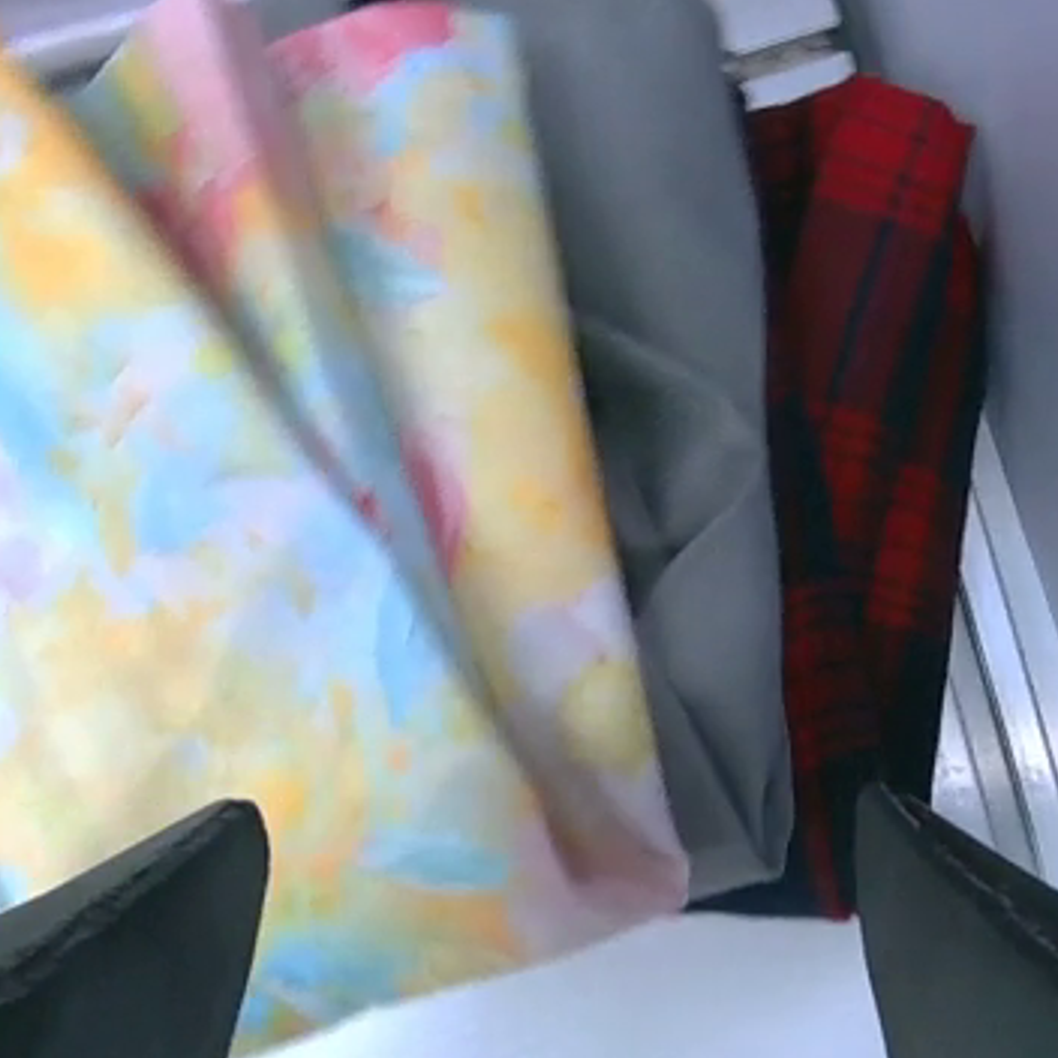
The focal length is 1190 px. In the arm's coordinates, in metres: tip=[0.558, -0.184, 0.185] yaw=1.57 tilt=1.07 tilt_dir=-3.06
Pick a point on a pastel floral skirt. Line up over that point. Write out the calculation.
Pastel floral skirt: at (85, 515)
Spot straight below the gripper: (617, 842)
Error right in the image ≈ -0.088 m
Error up in the image ≈ 0.056 m
Image right, in the arm's axes = (cos(yaw), sin(yaw)) = (cos(1.57), sin(1.57)) = (0.001, 1.000)
Image up, in the arm's axes = (-sin(yaw), cos(yaw)) = (-1.000, 0.001)
Move = error right × image right + error up × image up = -0.088 × (0.001, 1.000) + 0.056 × (-1.000, 0.001) = (-0.056, -0.088) m
Goal = tip + move = (0.558, -0.184) + (-0.056, -0.088) = (0.502, -0.272) m
Length of the move = √((-0.056)² + (-0.088)²) = 0.104 m
Lined up before the move (within 0.02 m)? 0.104 ≥ 0.02, so no
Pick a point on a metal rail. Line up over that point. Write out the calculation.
Metal rail: at (1029, 752)
Spot straight below the gripper: (617, 842)
Error right in the image ≈ 0.089 m
Error up in the image ≈ 0.025 m
Image right, in the arm's axes = (cos(yaw), sin(yaw)) = (cos(1.57), sin(1.57)) = (0.001, 1.000)
Image up, in the arm's axes = (-sin(yaw), cos(yaw)) = (-1.000, 0.001)
Move = error right × image right + error up × image up = 0.089 × (0.001, 1.000) + 0.025 × (-1.000, 0.001) = (-0.025, 0.089) m
Goal = tip + move = (0.558, -0.184) + (-0.025, 0.089) = (0.533, -0.095) m
Length of the move = √((-0.025)² + 0.089²) = 0.092 m
Lined up before the move (within 0.02 m)? 0.092 ≥ 0.02, so no
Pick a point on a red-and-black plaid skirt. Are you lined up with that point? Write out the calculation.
Red-and-black plaid skirt: at (870, 389)
Spot straight below the gripper: (617, 842)
Error right in the image ≈ 0.051 m
Error up in the image ≈ 0.101 m
Image right, in the arm's axes = (cos(yaw), sin(yaw)) = (cos(1.57), sin(1.57)) = (0.001, 1.000)
Image up, in the arm's axes = (-sin(yaw), cos(yaw)) = (-1.000, 0.001)
Move = error right × image right + error up × image up = 0.051 × (0.001, 1.000) + 0.101 × (-1.000, 0.001) = (-0.101, 0.051) m
Goal = tip + move = (0.558, -0.184) + (-0.101, 0.051) = (0.457, -0.133) m
Length of the move = √((-0.101)² + 0.051²) = 0.113 m
Lined up (within 0.02 m)? 0.113 ≥ 0.02, so no
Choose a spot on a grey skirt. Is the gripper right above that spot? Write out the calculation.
Grey skirt: at (665, 329)
Spot straight below the gripper: (617, 842)
Error right in the image ≈ 0.008 m
Error up in the image ≈ 0.103 m
Image right, in the arm's axes = (cos(yaw), sin(yaw)) = (cos(1.57), sin(1.57)) = (0.001, 1.000)
Image up, in the arm's axes = (-sin(yaw), cos(yaw)) = (-1.000, 0.001)
Move = error right × image right + error up × image up = 0.008 × (0.001, 1.000) + 0.103 × (-1.000, 0.001) = (-0.103, 0.008) m
Goal = tip + move = (0.558, -0.184) + (-0.103, 0.008) = (0.455, -0.176) m
Length of the move = √((-0.103)² + 0.008²) = 0.103 m
Lined up (within 0.02 m)? 0.103 ≥ 0.02, so no
